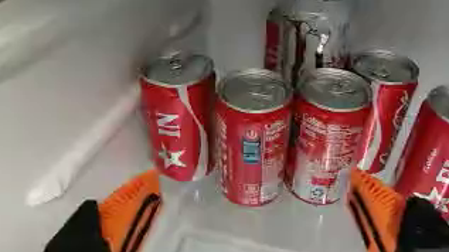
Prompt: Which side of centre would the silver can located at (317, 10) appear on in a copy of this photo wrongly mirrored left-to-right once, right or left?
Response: left

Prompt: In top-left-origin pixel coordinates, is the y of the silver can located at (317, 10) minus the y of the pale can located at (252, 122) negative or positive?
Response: negative

